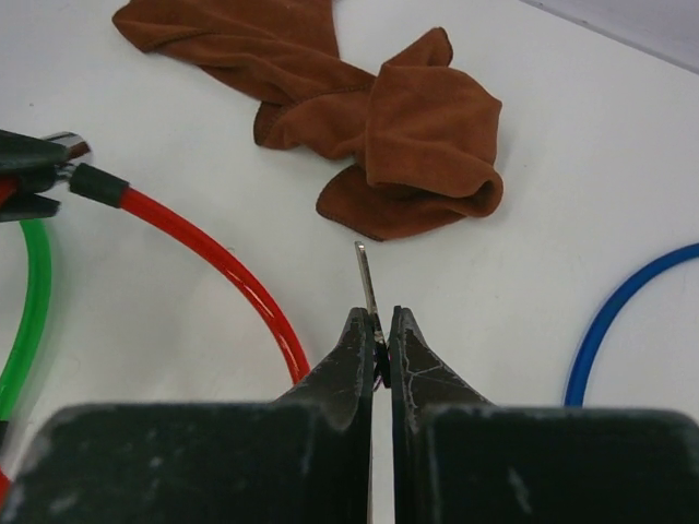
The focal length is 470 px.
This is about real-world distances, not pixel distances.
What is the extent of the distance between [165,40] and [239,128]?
0.345ft

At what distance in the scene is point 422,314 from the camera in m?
0.341

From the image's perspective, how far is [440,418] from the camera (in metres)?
0.035

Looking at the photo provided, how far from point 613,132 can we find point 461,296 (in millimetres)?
231

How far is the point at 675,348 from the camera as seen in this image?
0.334 m

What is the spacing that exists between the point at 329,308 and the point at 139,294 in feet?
0.434

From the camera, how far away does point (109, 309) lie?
0.336 meters

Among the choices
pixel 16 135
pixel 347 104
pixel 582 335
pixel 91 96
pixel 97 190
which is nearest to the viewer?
pixel 16 135

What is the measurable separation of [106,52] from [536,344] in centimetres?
43.8

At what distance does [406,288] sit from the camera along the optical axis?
349mm

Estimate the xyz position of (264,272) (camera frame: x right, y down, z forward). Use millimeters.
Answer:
(-61, 8, 351)

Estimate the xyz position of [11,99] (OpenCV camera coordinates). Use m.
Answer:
(-0.274, -0.132, 0.407)

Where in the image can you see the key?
[366,278]

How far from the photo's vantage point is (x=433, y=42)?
33.2 centimetres

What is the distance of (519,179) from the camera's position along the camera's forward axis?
0.393m

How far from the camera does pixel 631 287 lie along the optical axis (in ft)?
1.152

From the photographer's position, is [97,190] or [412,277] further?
[412,277]

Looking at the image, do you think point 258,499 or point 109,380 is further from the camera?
point 109,380
